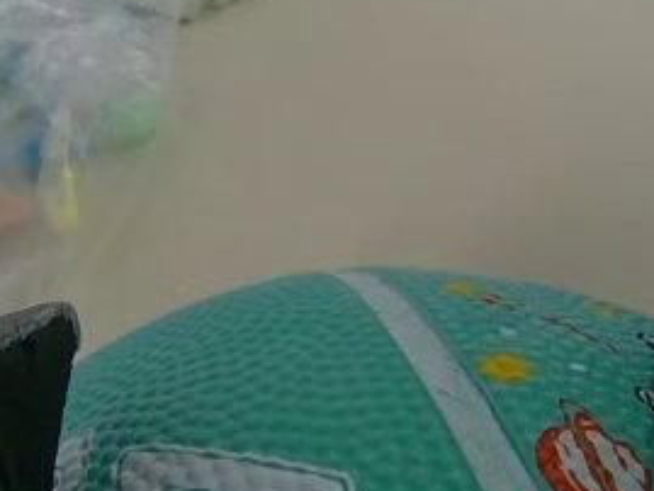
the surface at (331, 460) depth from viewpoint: 8.3 centimetres
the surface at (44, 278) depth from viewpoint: 38.0 centimetres
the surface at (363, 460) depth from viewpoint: 8.2 centimetres
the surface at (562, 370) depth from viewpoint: 9.5 centimetres
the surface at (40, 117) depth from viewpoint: 44.7 centimetres
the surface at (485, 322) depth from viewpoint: 10.4 centimetres
